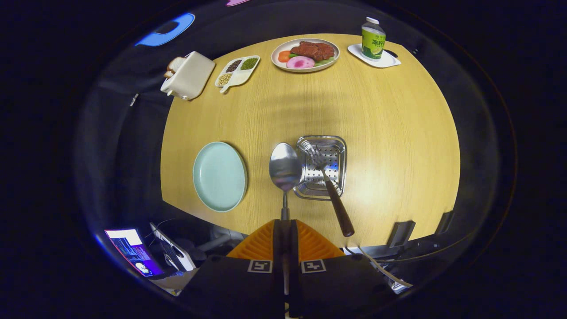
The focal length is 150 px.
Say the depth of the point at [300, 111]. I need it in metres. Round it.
The camera is 0.30 metres from the point at [300, 111].

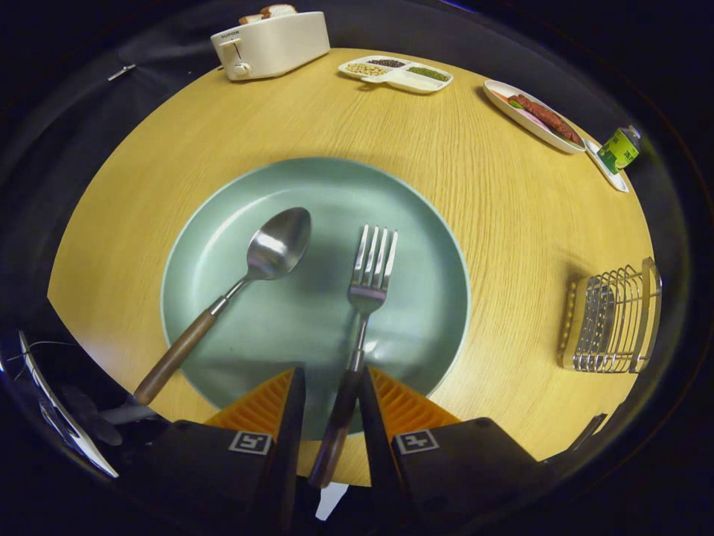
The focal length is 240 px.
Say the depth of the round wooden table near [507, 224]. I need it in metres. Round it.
The camera is 0.18 metres from the round wooden table near [507, 224].

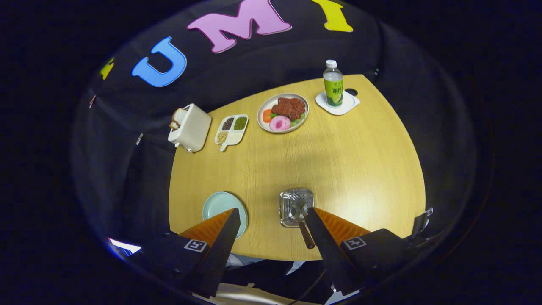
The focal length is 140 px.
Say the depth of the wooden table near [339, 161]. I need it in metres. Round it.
The camera is 0.36 metres from the wooden table near [339, 161].

